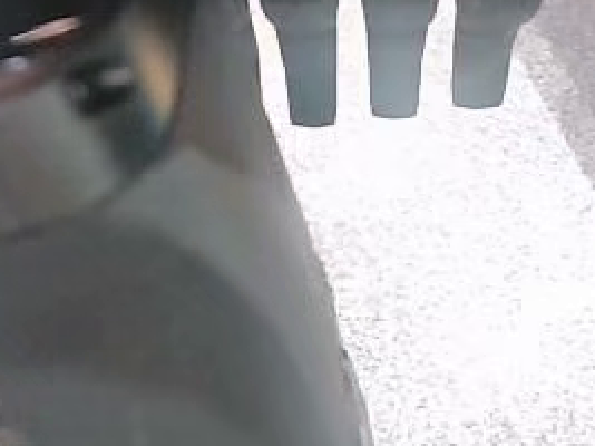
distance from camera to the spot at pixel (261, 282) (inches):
2.6
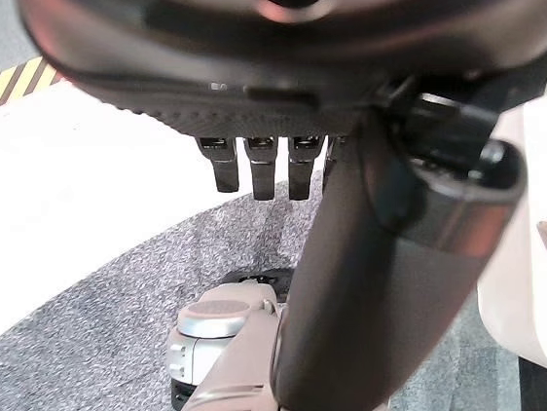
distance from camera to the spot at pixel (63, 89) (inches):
23.8
